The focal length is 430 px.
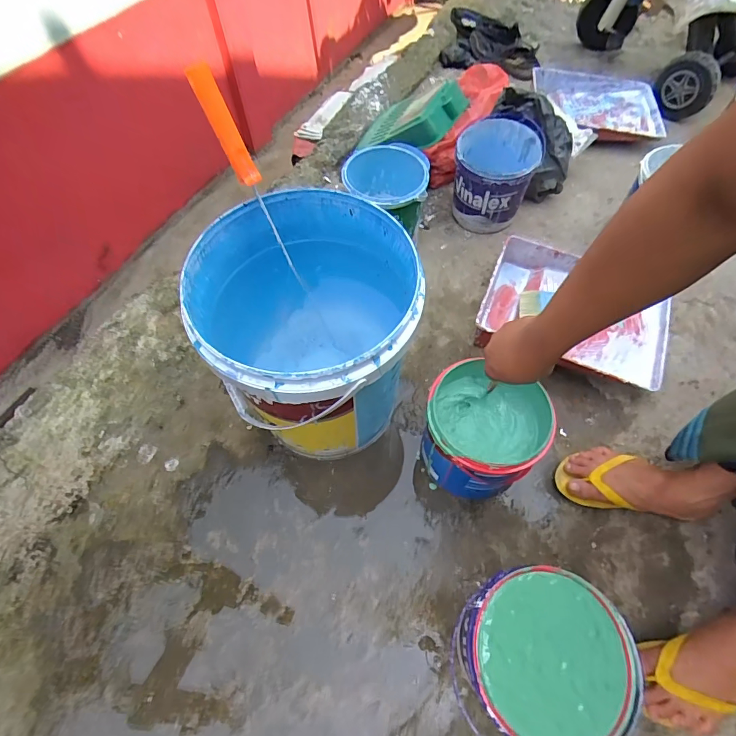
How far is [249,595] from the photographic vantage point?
69.0cm

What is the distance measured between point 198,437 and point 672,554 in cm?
85.9

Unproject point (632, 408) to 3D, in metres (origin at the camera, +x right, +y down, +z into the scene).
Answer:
(0.519, 0.080, 0.839)

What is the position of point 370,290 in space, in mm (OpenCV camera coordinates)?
(5, -136, 750)

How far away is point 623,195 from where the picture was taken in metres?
1.160

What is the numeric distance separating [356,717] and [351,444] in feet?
1.316

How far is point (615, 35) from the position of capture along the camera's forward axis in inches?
55.57

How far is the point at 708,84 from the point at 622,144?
0.280 meters

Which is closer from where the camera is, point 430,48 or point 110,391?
point 110,391

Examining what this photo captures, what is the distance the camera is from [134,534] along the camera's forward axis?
2.458 feet

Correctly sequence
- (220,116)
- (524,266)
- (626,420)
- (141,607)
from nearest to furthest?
(220,116) < (141,607) < (626,420) < (524,266)

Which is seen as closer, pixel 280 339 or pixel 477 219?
pixel 280 339

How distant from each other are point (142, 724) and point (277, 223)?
0.755m

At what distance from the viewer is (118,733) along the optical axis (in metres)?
0.611

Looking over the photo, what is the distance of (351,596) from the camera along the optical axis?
68.6 cm

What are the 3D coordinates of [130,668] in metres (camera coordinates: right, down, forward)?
(-0.354, 0.449, 0.637)

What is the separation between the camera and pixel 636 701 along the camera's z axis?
462 mm

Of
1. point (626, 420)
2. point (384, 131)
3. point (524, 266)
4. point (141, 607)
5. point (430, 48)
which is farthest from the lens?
point (430, 48)

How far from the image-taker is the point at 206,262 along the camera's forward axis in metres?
0.606

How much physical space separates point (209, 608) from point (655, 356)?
92.5 cm

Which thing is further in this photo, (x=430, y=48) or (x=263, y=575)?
(x=430, y=48)

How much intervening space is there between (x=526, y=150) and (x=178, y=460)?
1024 mm

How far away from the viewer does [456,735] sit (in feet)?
1.952
